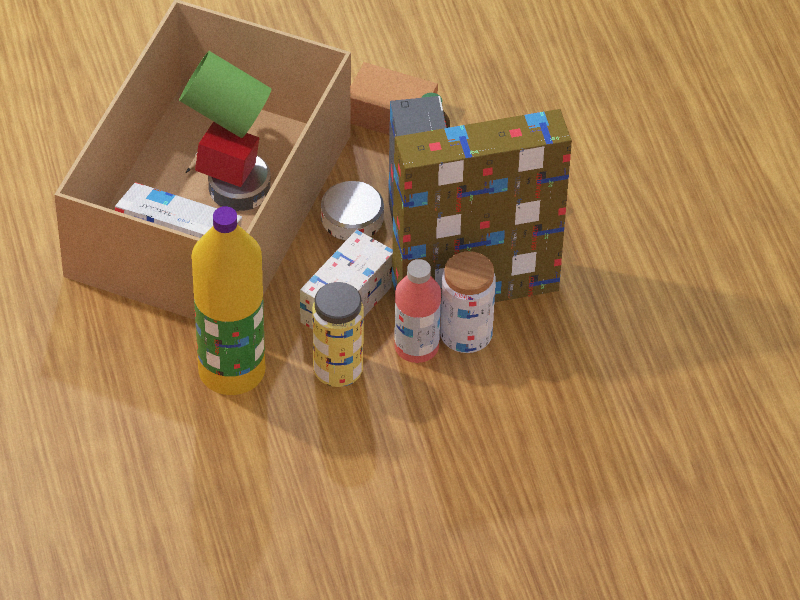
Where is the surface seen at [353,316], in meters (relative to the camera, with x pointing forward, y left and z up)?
(4.022, 0.059, -0.021)

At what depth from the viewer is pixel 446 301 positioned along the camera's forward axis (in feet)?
13.45

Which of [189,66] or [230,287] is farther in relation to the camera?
[189,66]

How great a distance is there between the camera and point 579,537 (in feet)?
13.08

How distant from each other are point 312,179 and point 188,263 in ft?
0.86

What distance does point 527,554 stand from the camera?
3.97 m

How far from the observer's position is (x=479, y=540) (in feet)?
13.06

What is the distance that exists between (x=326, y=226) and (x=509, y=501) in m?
0.50

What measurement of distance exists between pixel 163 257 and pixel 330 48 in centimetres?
38.8

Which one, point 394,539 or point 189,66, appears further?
point 189,66

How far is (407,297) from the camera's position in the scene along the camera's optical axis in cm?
406.5

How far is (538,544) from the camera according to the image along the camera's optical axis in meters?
3.98

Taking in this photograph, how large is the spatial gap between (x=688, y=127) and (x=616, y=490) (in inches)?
24.90

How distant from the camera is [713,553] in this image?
397.5 centimetres

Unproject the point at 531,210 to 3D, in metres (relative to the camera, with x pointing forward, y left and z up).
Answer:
(4.085, -0.170, 0.116)

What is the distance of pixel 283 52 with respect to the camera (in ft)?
14.15

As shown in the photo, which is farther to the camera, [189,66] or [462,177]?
[189,66]
